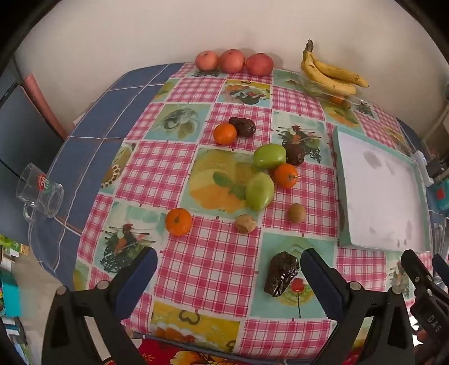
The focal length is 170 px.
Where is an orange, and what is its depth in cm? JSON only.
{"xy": [225, 133], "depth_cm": 26.5}
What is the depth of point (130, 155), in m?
0.285
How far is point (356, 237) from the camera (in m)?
0.212
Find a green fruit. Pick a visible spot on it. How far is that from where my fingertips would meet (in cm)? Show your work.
Where the fingertips would meet: pixel (227, 242), depth ≈ 13.1 cm
Green fruit: pixel (259, 191), depth ≈ 21.5 cm
Forward = object depth − fingertip depth = 21.5 − 13.1 = 8.4 cm
Right of the fingertips ≈ 4.1 cm
Down from the fingertips ≈ -4.2 cm
Straight-line distance = √(forward² + right² + down²) = √(8.4² + 4.1² + (-4.2)²) = 10.2 cm
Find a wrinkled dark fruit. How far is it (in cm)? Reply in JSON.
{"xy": [284, 265], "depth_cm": 18.1}
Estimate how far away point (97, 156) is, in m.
0.292
